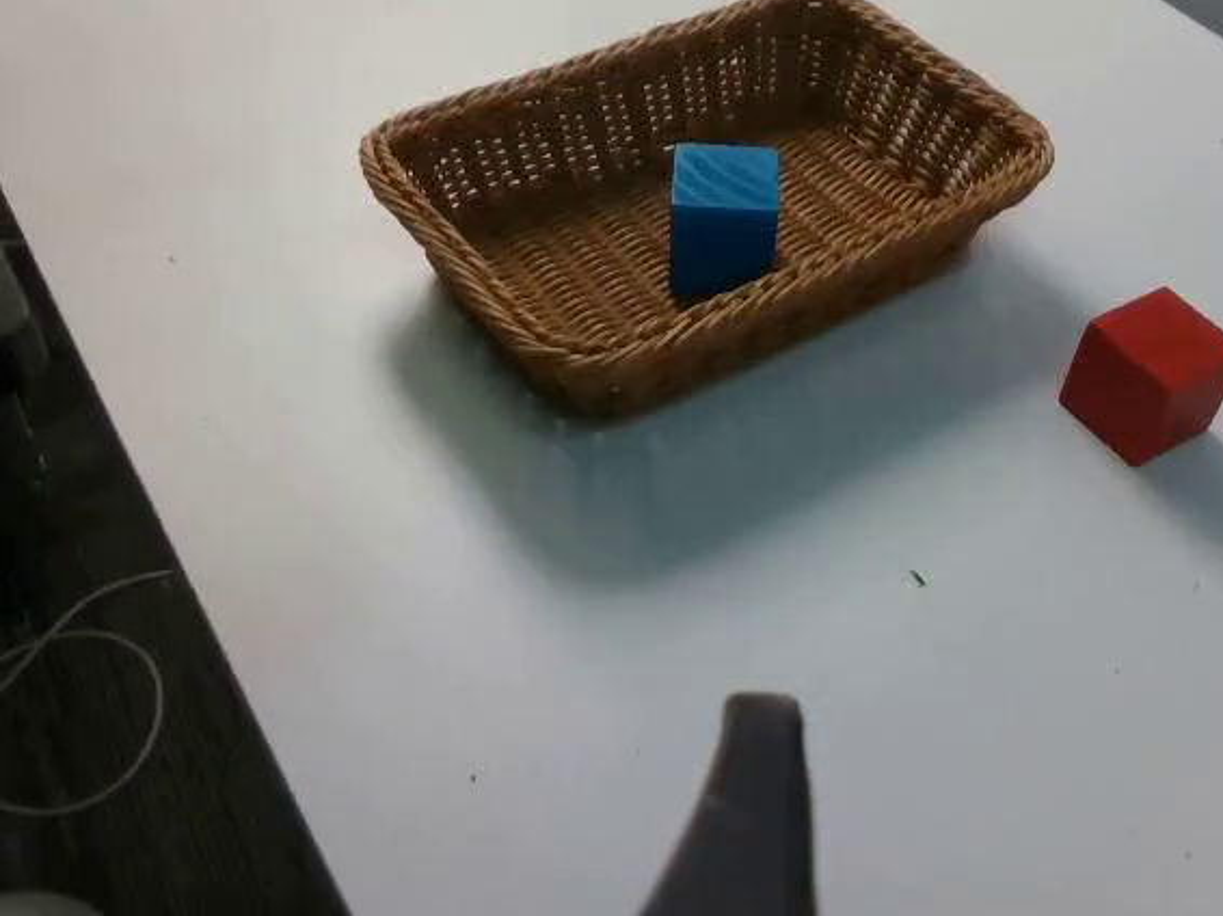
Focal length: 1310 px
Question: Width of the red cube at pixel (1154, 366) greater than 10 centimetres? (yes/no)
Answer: no

